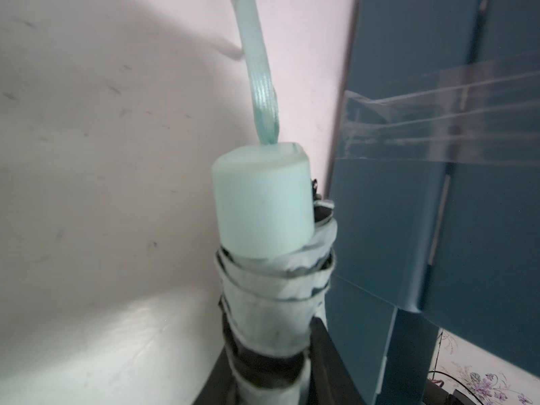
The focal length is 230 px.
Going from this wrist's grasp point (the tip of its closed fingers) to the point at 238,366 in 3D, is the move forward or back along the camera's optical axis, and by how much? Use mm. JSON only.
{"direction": "back", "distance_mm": 30}

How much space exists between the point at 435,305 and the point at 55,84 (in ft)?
0.601

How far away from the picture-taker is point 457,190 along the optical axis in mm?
109

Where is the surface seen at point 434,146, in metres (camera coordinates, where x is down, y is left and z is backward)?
(-0.029, -0.090, -0.117)

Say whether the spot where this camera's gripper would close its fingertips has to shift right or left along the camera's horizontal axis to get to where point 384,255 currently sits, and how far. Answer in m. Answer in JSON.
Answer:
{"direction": "right", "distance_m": 0.065}

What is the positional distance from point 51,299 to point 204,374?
0.088 m

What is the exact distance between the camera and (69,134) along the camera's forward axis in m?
0.082

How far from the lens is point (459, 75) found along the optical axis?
10.9 centimetres

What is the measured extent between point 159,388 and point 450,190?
177 millimetres

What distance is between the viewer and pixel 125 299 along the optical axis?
103 millimetres

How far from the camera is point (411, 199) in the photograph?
4.93 inches

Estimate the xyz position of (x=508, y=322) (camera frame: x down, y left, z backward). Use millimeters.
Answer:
(50, -105, -93)

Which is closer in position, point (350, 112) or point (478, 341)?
point (478, 341)

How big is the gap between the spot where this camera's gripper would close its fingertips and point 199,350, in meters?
0.064

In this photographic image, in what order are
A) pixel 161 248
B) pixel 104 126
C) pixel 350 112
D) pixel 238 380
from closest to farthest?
pixel 238 380
pixel 104 126
pixel 161 248
pixel 350 112

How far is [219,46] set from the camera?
4.14 inches

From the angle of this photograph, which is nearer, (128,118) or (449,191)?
(128,118)

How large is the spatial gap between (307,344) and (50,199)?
96 millimetres

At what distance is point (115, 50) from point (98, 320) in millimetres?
98

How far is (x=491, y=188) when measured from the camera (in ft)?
0.325

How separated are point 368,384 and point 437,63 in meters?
0.185

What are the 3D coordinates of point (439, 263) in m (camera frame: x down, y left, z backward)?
(0.030, -0.090, -0.114)

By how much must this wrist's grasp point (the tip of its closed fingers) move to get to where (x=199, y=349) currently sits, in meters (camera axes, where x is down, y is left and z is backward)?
(0.028, 0.045, -0.036)

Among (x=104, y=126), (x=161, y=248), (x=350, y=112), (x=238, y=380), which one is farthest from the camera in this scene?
(x=350, y=112)

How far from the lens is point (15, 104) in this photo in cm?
7.3

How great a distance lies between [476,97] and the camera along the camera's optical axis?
0.340 ft

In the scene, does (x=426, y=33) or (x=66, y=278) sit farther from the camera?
(x=426, y=33)
